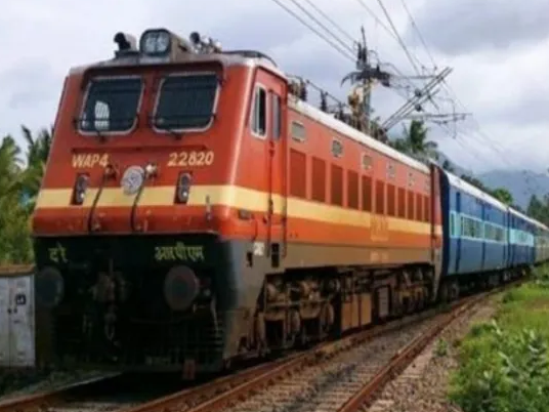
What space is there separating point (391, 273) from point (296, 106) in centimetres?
752

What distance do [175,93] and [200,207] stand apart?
1610 mm

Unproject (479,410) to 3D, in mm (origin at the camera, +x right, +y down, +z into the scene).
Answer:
(1877, 1868, 9030)

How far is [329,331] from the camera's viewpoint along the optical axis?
15891 millimetres

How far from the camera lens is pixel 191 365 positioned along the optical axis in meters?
10.8

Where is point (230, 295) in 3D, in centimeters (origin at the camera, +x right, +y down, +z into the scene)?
(-47, 97, 1076)

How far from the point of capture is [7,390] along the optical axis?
43.8ft

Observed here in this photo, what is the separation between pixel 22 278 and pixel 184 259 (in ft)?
12.9

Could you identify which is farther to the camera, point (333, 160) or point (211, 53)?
point (333, 160)

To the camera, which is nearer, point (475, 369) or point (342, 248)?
point (475, 369)

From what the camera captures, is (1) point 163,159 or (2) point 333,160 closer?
(1) point 163,159

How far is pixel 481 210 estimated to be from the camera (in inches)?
1312

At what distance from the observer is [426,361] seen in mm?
14219

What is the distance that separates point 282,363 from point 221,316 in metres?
2.73

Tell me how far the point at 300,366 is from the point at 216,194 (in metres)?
3.57

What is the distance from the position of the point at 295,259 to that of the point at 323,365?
6.06ft

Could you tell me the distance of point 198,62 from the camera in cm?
1157

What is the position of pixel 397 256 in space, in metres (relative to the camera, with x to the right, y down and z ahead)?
(2.39, 0.98, 19.20)

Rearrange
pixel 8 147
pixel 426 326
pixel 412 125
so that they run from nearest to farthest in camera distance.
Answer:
pixel 426 326, pixel 8 147, pixel 412 125

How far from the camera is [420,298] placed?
74.9 ft

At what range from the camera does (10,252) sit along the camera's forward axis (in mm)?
19571

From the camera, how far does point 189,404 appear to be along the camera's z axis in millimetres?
10387

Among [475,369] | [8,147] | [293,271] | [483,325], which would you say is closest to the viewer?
[475,369]
